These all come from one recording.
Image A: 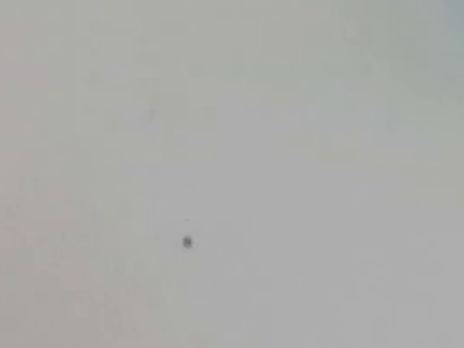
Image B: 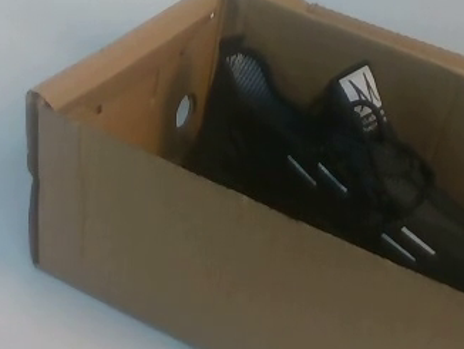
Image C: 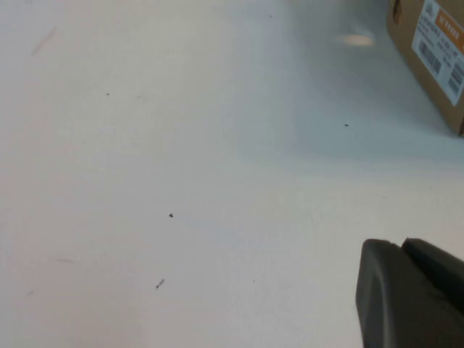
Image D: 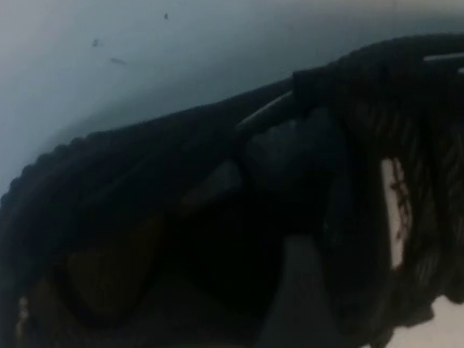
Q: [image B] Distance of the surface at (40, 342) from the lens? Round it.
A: The camera is separated from the surface at (40, 342) by 0.47 m.
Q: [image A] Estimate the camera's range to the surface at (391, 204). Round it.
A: From the lens, the surface at (391, 204) is about 0.29 m away.
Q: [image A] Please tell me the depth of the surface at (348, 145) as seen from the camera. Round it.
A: The picture puts the surface at (348, 145) at a depth of 0.31 m.
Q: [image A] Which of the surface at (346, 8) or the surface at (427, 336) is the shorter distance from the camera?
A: Out of the surface at (346, 8) and the surface at (427, 336), closest to the camera is the surface at (427, 336).
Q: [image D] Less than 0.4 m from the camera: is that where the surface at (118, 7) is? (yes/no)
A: Yes.
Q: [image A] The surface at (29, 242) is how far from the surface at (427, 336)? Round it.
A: In the real scene, the surface at (427, 336) and the surface at (29, 242) are separated by 0.11 m, point to point.
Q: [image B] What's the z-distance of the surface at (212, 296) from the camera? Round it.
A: The depth of the surface at (212, 296) is 0.47 m.
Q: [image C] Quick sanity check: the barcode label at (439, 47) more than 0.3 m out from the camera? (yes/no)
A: Yes.
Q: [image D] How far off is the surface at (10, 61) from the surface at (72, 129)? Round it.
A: The surface at (72, 129) and the surface at (10, 61) are 0.04 m apart.
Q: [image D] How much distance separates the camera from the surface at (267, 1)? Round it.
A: The distance between the camera and the surface at (267, 1) comes out to 0.28 m.
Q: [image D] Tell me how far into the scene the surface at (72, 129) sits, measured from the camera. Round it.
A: The estimated depth of the surface at (72, 129) from the camera is 0.27 m.
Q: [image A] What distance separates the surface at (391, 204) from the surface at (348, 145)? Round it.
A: The estimated distance from the surface at (348, 145) to the surface at (391, 204) is 0.03 m.
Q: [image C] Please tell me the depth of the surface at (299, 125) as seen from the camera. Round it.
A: Looking through the camera, the surface at (299, 125) is about 0.36 m away.
